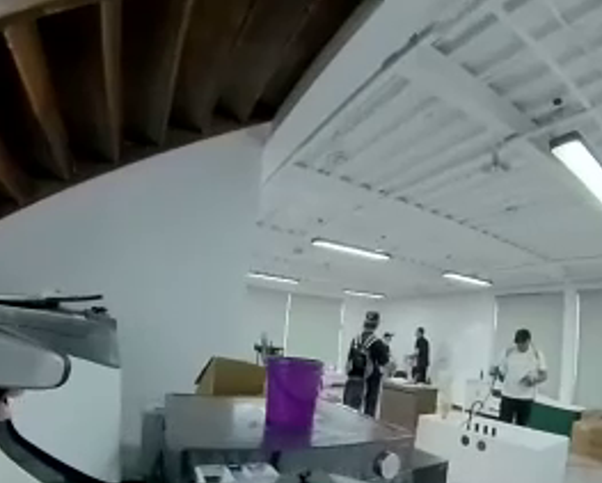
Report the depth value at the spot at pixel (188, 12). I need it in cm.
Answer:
110.5 cm.
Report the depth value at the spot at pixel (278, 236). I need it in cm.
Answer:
497.8 cm.
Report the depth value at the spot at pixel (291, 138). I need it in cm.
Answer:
233.7 cm.
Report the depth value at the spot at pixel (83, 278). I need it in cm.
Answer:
170.5 cm.
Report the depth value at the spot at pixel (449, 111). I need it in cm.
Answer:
218.9 cm.
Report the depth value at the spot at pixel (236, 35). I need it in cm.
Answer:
136.6 cm.
